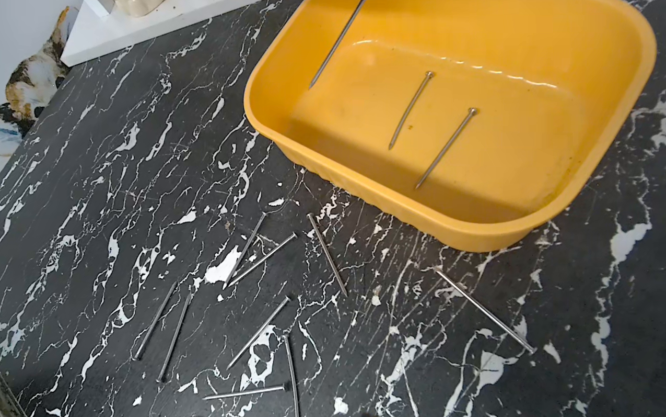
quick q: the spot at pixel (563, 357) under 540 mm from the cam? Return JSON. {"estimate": true}
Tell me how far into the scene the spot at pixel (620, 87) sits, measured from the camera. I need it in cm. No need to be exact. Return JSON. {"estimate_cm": 23}
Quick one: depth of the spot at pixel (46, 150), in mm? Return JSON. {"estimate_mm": 484}
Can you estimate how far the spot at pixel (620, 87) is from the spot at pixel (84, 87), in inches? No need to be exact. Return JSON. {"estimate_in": 25}
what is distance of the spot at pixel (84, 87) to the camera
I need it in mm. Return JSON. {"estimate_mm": 520}
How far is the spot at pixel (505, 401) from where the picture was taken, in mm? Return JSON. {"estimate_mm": 222}
